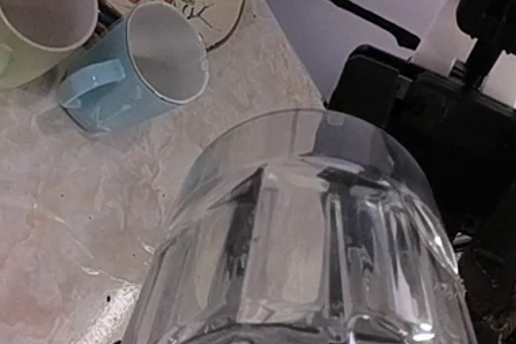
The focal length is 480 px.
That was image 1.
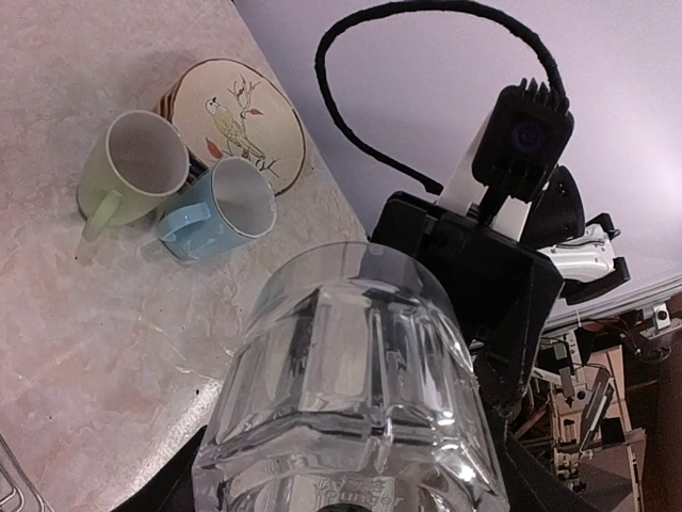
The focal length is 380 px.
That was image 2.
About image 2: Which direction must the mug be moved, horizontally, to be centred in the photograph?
right
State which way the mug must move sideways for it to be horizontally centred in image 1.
right
